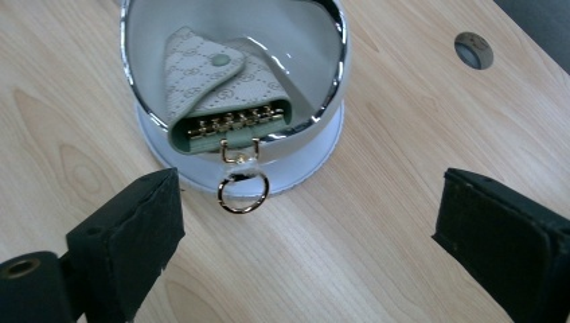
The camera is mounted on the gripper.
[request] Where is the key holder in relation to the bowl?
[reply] The key holder is in the bowl, with its ring hanging over the rim.
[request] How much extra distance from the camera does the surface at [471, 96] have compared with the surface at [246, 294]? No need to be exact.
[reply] 9 centimeters.
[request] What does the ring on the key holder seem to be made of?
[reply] Shiny gold-coloured metal
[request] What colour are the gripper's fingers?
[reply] The gripper's fingers are black.
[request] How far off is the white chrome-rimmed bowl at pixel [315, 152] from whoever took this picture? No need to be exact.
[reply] 23 centimeters.
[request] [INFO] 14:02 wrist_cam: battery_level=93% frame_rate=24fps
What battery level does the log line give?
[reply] The log line gives a battery level of 93%.
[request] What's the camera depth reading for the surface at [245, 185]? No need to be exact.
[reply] 21 centimeters.
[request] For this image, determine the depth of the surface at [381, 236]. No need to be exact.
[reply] 24 centimeters.
